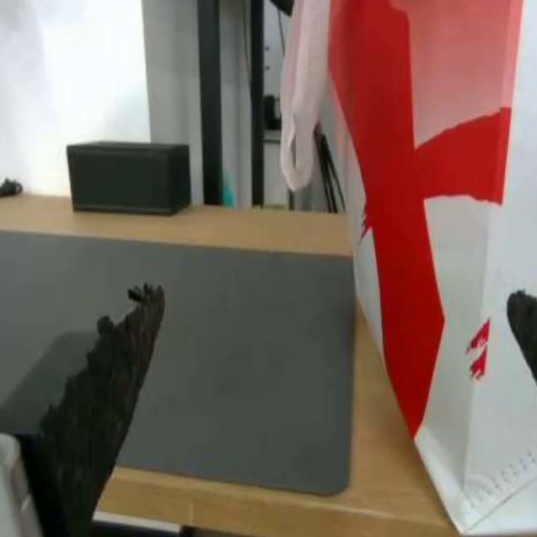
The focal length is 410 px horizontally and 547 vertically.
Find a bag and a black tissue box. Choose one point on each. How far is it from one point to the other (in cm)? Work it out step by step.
Bag: at (519, 146), depth ≈ 18.6 cm
Black tissue box: at (115, 177), depth ≈ 79.1 cm
Gap across the image ≈ 47.5 cm
Depth gap = 79.1 - 18.6 = 60.5 cm
Straight-line distance = √(gap across the image² + depth gap²) = √(47.5² + 60.5²) = 76.9 cm
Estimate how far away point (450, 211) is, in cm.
20.7
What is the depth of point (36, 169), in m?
0.954
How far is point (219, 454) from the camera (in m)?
0.286
